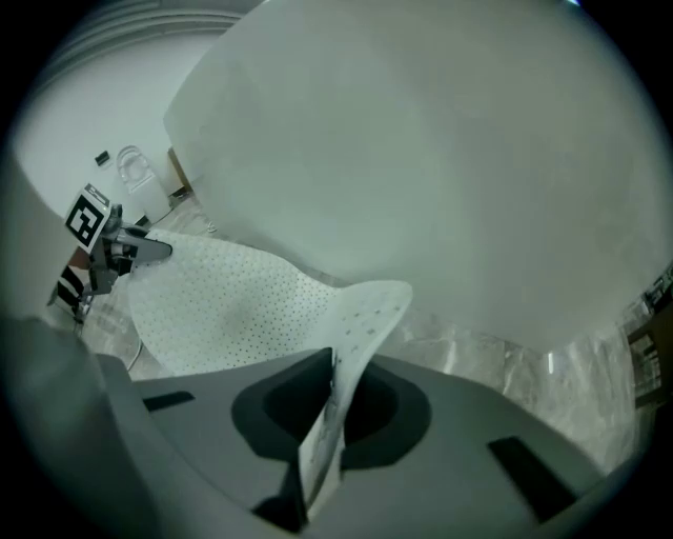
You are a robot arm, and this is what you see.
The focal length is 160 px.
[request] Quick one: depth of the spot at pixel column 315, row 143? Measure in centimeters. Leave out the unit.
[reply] 22.9
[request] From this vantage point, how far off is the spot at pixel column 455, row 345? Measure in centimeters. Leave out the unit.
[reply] 36.0
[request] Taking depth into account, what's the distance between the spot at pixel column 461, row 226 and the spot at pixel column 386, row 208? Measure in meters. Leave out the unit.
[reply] 0.131
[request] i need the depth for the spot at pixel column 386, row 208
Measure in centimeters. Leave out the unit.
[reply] 26.5
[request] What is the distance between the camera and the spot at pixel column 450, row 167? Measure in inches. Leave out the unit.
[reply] 6.6
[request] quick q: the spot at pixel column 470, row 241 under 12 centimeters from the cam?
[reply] no
